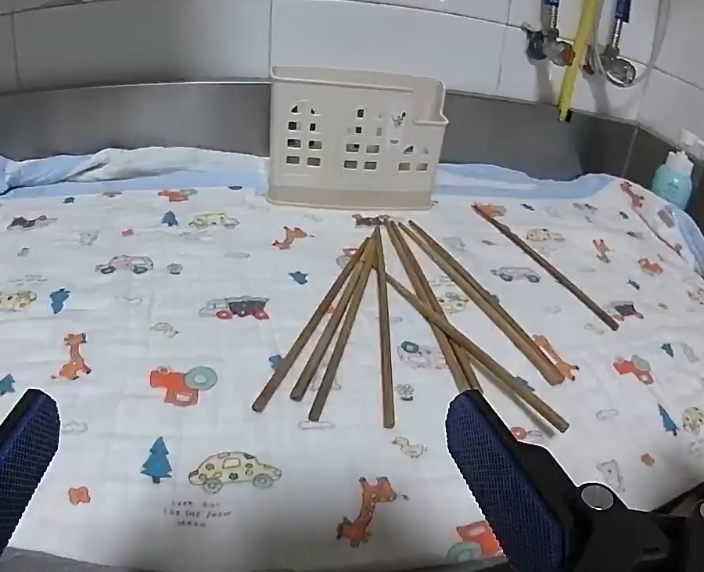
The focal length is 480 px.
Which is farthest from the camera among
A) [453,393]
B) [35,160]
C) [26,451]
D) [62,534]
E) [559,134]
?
[559,134]

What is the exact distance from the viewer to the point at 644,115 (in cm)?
71.8

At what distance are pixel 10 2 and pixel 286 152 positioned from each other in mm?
403

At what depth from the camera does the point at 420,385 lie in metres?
0.34

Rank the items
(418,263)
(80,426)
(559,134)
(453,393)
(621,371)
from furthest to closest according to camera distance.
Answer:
(559,134), (418,263), (621,371), (453,393), (80,426)

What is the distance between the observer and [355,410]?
12.27 inches

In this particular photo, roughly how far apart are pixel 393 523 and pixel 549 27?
0.64 metres

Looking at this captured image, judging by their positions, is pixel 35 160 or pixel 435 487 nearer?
pixel 435 487

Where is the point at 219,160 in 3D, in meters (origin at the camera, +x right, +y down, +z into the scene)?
(-0.159, -0.154, 0.558)

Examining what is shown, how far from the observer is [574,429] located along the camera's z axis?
318mm

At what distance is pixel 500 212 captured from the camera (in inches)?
22.99

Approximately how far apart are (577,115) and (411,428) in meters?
0.61

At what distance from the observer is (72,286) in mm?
358

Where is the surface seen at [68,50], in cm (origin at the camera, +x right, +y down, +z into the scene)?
(-33.7, -29.2, 46.5)

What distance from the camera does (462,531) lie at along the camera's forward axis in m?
0.25

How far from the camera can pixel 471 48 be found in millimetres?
601

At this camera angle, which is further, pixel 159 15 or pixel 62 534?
pixel 159 15

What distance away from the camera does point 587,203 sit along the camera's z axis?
66.2cm

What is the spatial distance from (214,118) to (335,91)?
179 millimetres

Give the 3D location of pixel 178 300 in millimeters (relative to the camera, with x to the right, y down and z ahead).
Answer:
(-138, 12, 369)

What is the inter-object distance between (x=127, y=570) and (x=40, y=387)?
145 mm

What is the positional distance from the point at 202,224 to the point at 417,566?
37.2 centimetres

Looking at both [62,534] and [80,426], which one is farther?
[80,426]
